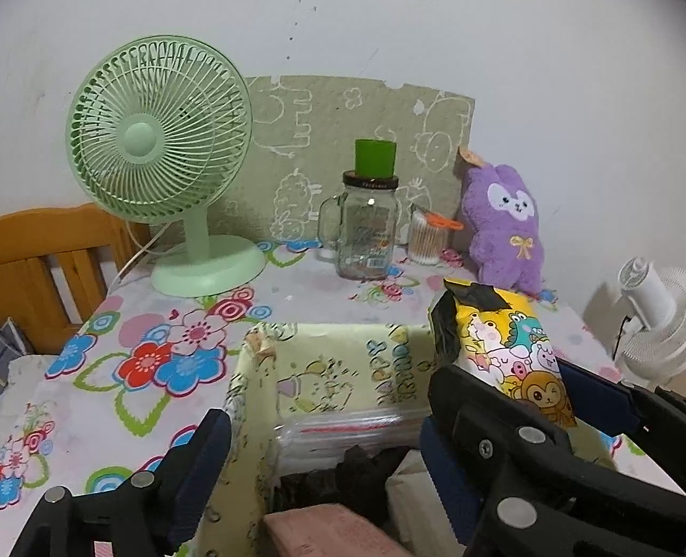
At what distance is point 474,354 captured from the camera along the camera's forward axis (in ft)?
0.351

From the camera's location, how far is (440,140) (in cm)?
49.2

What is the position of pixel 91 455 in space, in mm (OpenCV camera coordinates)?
(-200, 132, 173)

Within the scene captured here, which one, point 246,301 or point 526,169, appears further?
point 526,169

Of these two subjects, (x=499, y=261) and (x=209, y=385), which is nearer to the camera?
(x=209, y=385)

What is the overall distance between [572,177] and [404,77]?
0.380 metres

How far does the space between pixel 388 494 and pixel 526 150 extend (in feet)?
1.928

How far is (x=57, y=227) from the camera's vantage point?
1.486 ft

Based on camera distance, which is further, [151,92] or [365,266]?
[365,266]

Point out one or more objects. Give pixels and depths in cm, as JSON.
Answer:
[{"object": "fabric basket", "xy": [241, 415], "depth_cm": 13.4}, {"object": "red strip", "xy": [347, 428], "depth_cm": 17.8}]

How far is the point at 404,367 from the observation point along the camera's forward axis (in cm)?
19.7

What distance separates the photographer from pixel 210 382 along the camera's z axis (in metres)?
0.263

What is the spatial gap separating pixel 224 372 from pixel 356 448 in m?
0.162

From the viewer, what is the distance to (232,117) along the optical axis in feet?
0.920

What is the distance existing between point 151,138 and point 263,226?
0.300 m

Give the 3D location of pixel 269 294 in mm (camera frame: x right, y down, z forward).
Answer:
(-91, 19, 400)

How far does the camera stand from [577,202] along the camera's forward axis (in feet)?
1.781

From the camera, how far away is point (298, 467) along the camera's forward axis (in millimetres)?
174
